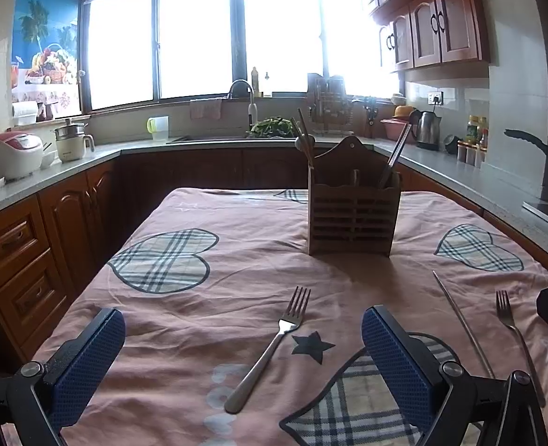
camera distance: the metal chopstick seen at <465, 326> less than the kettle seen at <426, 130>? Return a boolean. true
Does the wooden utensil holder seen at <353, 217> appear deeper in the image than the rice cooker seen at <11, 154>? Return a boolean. false
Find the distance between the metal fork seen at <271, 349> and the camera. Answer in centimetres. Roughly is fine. 27 cm
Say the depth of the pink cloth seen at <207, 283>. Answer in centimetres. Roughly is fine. 37 cm
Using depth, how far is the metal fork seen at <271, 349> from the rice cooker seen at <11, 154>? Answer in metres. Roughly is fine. 1.23 m
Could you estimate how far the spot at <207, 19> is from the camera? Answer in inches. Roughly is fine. 72 in
